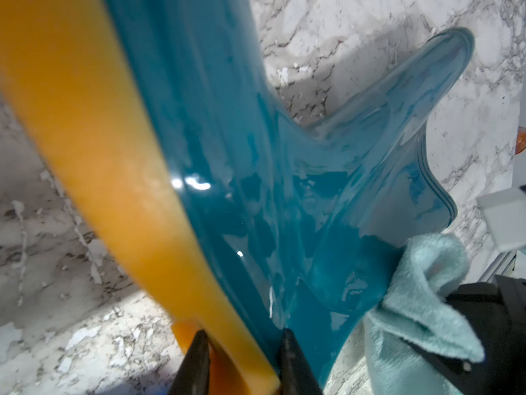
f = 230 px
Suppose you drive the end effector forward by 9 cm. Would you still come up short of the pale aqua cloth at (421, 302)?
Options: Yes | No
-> No
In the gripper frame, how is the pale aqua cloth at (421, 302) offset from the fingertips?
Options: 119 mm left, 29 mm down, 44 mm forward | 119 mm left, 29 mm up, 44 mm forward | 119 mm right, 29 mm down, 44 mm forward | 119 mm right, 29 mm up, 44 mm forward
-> 119 mm right, 29 mm down, 44 mm forward
